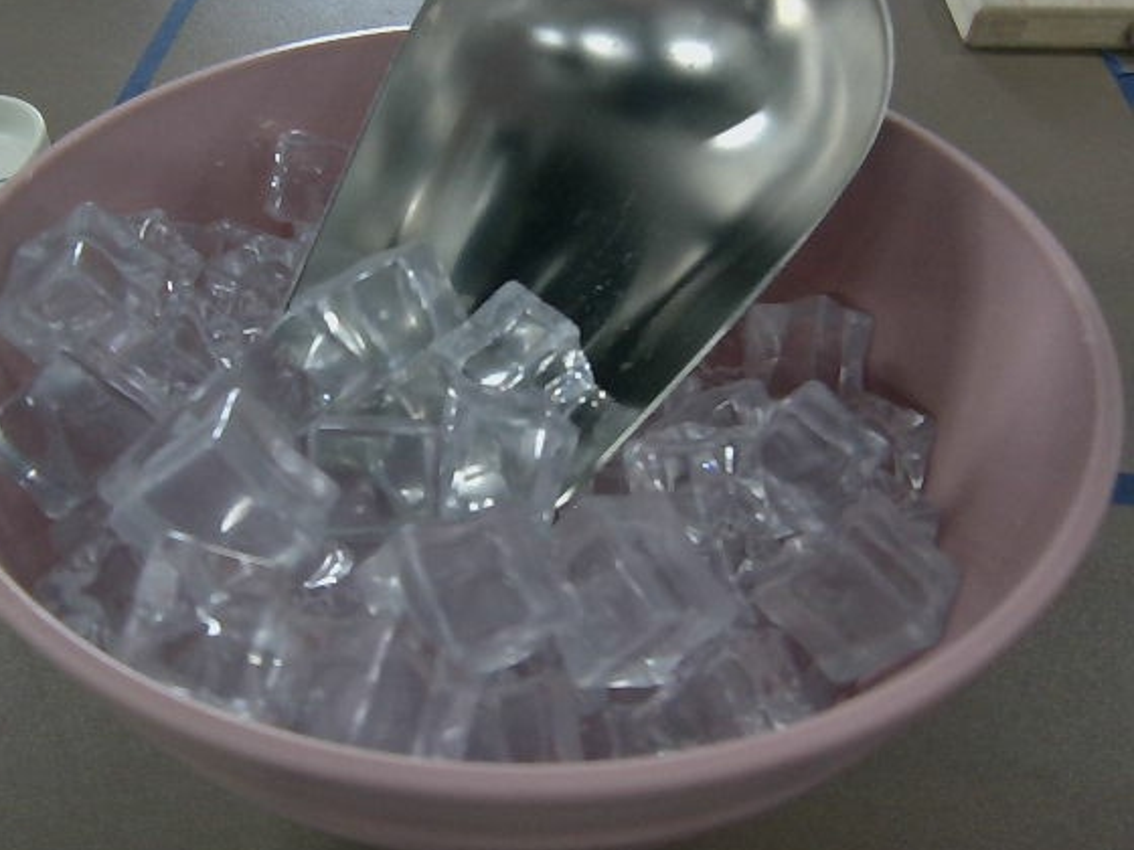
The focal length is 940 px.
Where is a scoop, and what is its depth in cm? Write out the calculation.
Location: (636, 86)
Edges: (425, 2), (783, 264)
Apparent size = sqrt((783 - 425)**2 + (264 - 2)**2) = 444 px
Physical size ~ 9.9 cm
Depth = focal length * physical size / apparent size = 940 * 9.9 / 444 = 21.0 cm
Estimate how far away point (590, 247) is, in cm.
20.3
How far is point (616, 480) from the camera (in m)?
0.19
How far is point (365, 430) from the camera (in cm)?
18.8
